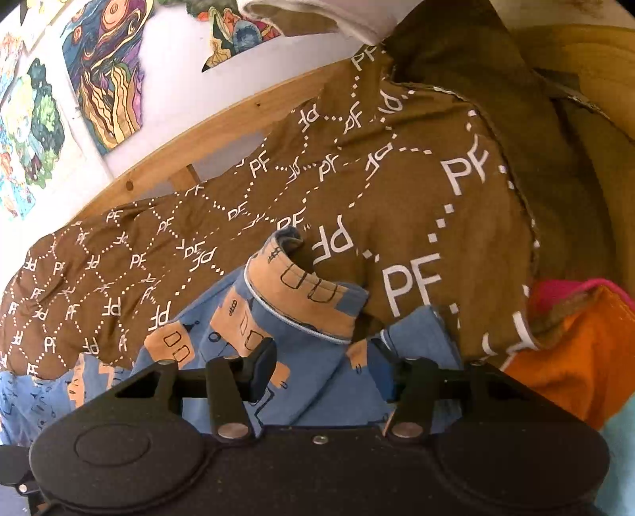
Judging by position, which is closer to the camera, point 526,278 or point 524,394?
point 524,394

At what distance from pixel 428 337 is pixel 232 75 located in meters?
0.501

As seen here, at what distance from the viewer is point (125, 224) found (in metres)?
0.430

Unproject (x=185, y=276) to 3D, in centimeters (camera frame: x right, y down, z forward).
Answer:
(-13.9, 0.3, 27.9)

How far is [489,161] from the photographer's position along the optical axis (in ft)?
0.404

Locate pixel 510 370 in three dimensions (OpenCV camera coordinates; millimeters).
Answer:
(72, 37, 93)

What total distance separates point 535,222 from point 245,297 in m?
0.162

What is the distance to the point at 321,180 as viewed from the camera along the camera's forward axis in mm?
256

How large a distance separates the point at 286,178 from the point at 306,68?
0.764 ft

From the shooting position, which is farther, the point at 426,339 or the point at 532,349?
the point at 426,339

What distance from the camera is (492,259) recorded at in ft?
0.353

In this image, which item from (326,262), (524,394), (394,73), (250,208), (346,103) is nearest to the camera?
(524,394)

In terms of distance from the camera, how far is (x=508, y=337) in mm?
89

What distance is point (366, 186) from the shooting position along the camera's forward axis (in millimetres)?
188

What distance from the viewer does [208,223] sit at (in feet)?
1.250

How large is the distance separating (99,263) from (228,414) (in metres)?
0.486

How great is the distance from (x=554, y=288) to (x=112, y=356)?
42.6cm

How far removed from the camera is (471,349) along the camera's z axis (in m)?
0.105

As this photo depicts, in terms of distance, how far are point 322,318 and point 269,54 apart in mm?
454

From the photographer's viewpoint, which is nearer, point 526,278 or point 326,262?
point 526,278

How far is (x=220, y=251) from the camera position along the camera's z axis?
27.3cm

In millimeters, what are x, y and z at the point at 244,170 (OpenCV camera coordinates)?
(-106, -139, 374)

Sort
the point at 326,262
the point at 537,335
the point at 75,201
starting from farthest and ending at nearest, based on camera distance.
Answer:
the point at 75,201, the point at 326,262, the point at 537,335
